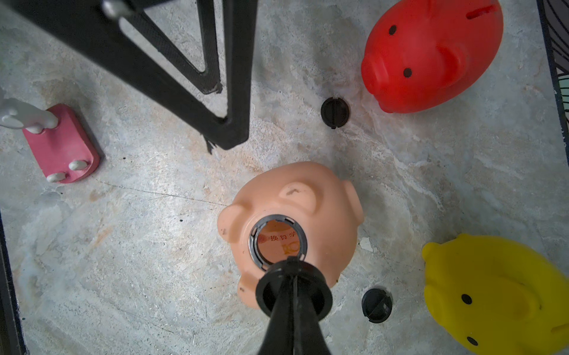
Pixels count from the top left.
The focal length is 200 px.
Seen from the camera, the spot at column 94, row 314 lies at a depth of 22.3 centimetres.
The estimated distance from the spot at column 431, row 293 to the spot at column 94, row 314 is 36.6 centimetres.
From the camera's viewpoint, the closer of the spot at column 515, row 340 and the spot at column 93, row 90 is the spot at column 515, row 340.
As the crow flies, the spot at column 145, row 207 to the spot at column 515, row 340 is 36.5 centimetres.
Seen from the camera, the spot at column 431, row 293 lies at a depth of 20.6 centimetres.
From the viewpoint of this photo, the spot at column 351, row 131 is 25.5 centimetres away.
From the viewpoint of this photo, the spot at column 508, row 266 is 18.3 centimetres away.
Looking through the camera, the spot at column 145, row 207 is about 22.9 centimetres away.
